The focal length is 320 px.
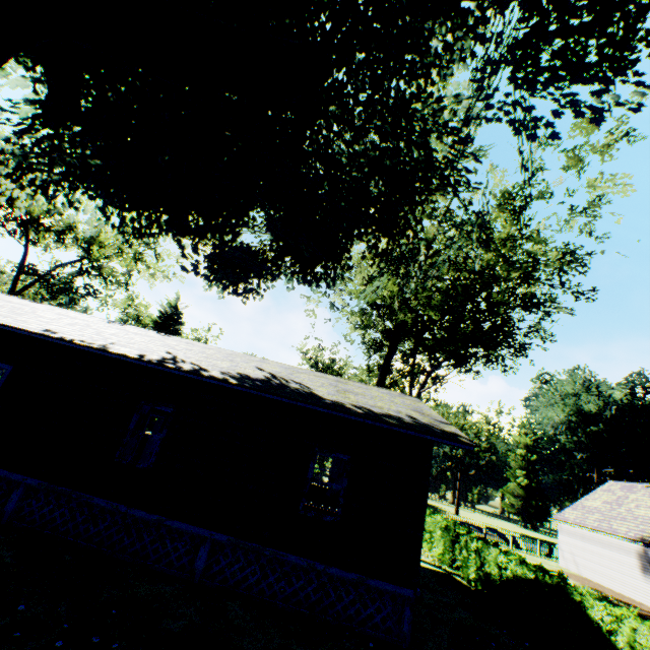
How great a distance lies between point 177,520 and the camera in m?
8.02

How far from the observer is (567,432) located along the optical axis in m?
64.2

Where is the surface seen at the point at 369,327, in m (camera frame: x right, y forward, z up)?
(2.77, 20.34, -0.16)

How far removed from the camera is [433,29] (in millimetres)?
9672

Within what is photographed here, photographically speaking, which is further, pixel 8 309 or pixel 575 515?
pixel 575 515

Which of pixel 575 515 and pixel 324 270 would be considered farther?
pixel 575 515

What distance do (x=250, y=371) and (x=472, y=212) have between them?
34.1ft

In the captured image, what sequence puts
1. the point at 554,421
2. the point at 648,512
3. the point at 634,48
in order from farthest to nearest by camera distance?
the point at 554,421 > the point at 648,512 > the point at 634,48

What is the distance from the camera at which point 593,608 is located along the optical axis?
7.89 meters

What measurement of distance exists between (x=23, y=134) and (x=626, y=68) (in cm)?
1425

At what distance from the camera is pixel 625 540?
2238 centimetres

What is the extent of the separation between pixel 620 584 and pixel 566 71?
3158 centimetres

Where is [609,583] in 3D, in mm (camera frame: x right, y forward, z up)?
(19928, 22734, -18081)

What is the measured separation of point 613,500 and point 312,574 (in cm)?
3226

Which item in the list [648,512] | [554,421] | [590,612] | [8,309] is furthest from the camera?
[554,421]

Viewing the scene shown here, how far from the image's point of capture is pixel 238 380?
841cm

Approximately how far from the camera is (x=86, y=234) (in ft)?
46.0

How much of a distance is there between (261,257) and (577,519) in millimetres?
33179

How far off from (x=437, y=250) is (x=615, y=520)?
79.7 feet

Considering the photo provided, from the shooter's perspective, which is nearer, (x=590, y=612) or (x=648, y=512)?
(x=590, y=612)

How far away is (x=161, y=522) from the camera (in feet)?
26.0

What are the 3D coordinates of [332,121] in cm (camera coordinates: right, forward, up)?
(28, 1175, 736)

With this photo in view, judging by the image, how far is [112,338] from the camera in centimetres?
1023
